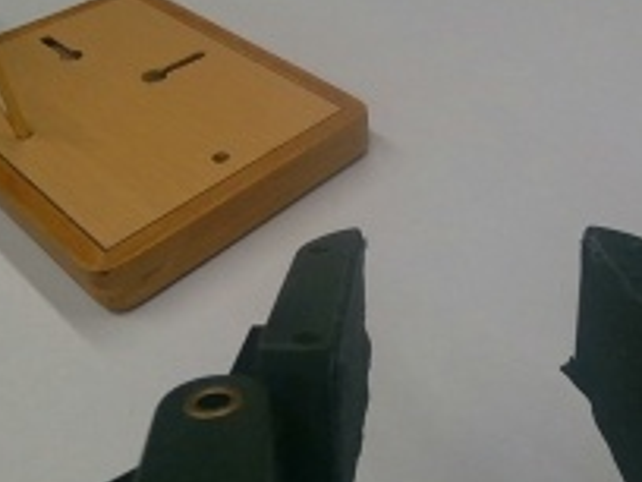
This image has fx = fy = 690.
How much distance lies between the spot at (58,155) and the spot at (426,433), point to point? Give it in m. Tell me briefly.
Just about 0.169 m.
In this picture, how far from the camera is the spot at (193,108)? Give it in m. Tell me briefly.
Roughly 0.279 m.
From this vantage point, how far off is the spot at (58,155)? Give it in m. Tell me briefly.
0.266 m.
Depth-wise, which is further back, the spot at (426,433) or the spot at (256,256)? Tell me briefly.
The spot at (256,256) is more distant.
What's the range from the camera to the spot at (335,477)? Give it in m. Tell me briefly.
Roughly 0.075 m from the viewpoint.
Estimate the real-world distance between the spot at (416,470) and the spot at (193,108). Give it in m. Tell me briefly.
Straight line: 0.167 m.
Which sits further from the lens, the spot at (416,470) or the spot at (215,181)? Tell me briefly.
Farther: the spot at (215,181)
